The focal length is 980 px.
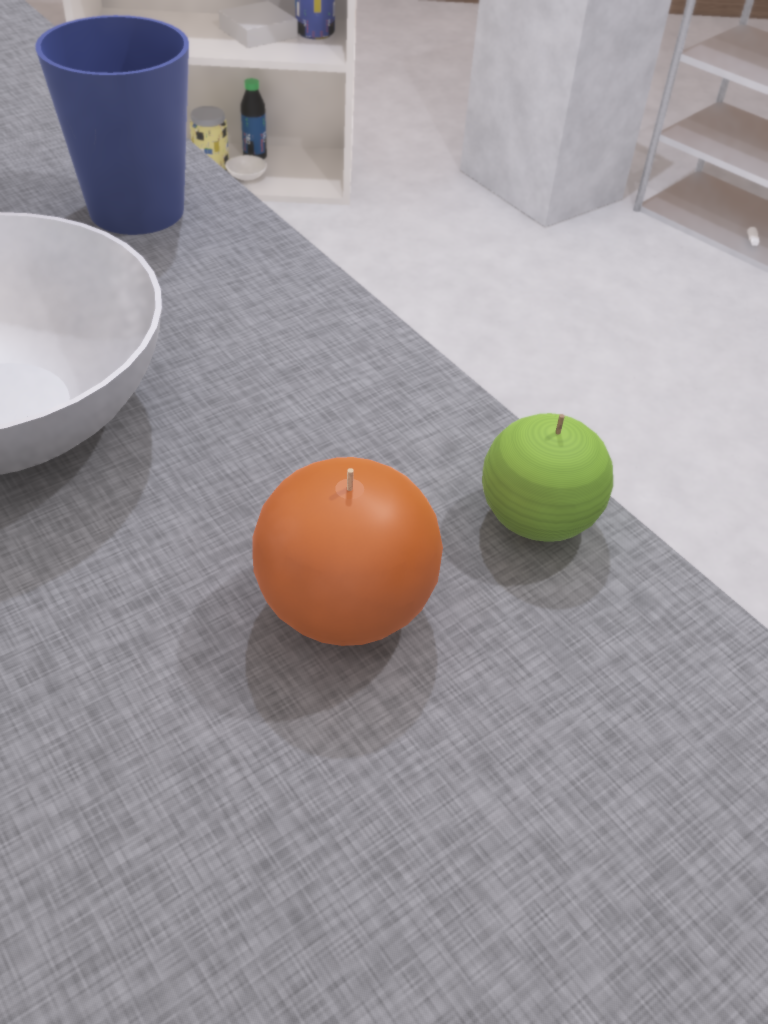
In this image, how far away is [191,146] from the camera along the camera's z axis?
0.74m

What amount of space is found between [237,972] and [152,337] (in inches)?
11.21

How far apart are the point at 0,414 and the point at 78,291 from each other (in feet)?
0.28

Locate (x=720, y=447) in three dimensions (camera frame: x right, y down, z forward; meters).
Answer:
(0.544, -0.104, 1.589)

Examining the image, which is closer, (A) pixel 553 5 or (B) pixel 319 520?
(B) pixel 319 520

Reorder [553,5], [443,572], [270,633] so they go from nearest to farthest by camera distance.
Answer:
[270,633]
[443,572]
[553,5]

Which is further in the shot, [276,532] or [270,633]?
[270,633]

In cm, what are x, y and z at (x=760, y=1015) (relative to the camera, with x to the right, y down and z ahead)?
(12.8, 17.2, 33.5)

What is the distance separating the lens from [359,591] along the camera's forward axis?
1.259ft

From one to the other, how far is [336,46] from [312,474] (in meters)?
1.75

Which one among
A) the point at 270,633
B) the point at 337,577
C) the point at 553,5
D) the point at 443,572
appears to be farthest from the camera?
the point at 553,5

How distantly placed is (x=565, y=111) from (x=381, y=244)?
426mm

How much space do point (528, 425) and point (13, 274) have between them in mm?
308

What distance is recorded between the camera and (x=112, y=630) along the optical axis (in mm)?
431

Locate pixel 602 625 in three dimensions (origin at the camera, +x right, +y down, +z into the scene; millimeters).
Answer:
(99, 52, 447)

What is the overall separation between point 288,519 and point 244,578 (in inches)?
2.97

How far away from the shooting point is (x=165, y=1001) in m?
0.33

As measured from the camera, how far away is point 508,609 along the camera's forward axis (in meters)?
0.45

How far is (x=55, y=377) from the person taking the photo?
1.776ft

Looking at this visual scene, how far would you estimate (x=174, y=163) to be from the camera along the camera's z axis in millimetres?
631

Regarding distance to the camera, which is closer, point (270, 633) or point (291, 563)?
point (291, 563)

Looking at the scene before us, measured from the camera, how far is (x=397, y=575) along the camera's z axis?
0.39 meters

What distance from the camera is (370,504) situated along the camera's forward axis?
39.0cm
